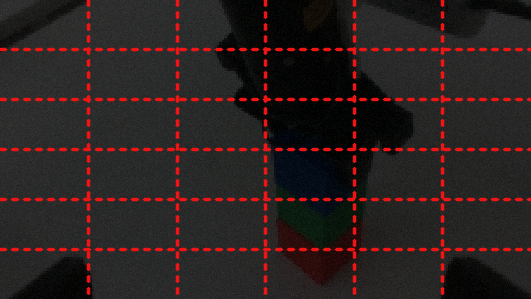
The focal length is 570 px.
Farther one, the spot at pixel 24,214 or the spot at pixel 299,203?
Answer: spot at pixel 24,214
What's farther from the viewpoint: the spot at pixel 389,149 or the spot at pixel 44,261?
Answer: spot at pixel 44,261
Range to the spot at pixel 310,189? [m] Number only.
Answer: 0.402
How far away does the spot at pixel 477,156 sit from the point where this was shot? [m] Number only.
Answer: 0.570
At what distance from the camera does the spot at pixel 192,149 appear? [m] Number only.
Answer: 0.592
